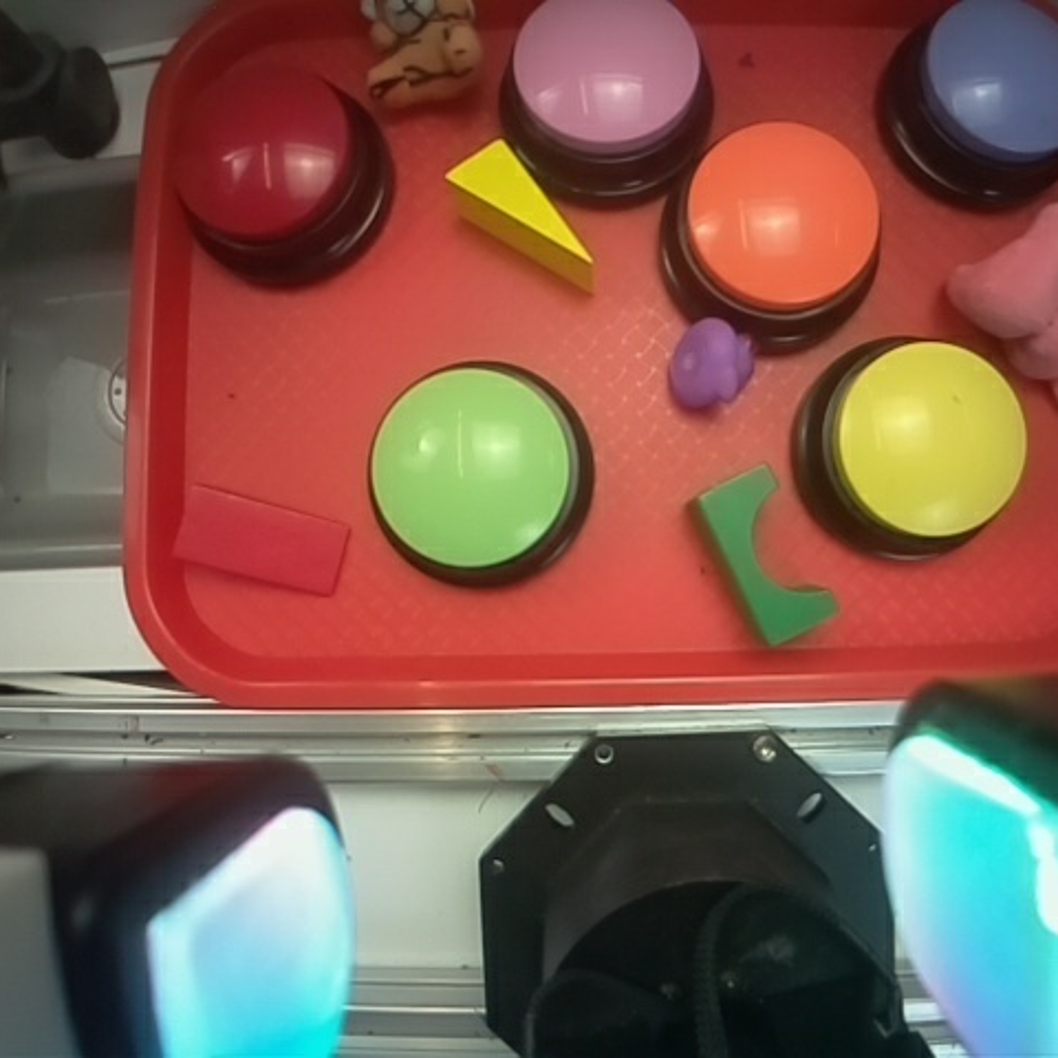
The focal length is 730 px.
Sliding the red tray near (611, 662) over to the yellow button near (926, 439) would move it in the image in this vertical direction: up.
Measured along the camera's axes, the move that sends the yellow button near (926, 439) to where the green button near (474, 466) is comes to 15.7 cm to the left, 0.9 cm down and 0.0 cm forward.
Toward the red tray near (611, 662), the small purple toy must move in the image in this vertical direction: down.
